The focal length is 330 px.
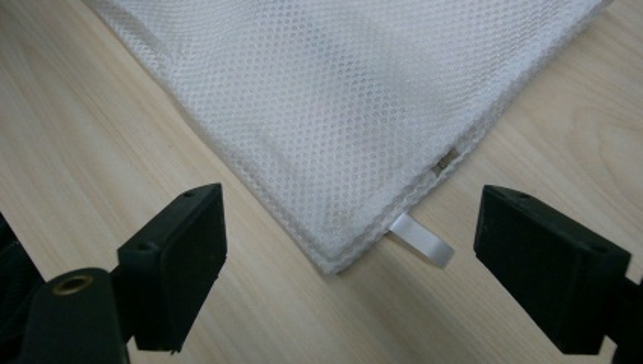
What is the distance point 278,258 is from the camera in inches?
6.44

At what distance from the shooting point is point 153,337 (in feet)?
0.22

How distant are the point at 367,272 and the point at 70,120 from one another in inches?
7.60

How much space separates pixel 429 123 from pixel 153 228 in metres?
0.14

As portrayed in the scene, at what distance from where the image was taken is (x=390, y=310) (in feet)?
0.50

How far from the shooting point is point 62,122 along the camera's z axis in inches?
7.71

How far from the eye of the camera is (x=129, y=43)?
19.9 centimetres

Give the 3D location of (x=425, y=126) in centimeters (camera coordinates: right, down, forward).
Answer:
(5.3, -2.8, 16.7)

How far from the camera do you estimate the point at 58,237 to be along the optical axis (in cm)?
18.1

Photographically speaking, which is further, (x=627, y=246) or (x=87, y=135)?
(x=87, y=135)

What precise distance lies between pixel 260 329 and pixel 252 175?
0.08m

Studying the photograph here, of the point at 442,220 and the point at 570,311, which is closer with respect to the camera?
the point at 570,311

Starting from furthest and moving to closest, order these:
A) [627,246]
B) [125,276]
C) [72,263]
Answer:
1. [72,263]
2. [627,246]
3. [125,276]

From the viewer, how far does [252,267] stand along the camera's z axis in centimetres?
16.4

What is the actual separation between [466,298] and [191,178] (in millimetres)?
150

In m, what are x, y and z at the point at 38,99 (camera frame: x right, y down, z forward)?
(-0.173, -0.051, 0.201)

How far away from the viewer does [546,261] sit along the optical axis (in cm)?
7.1
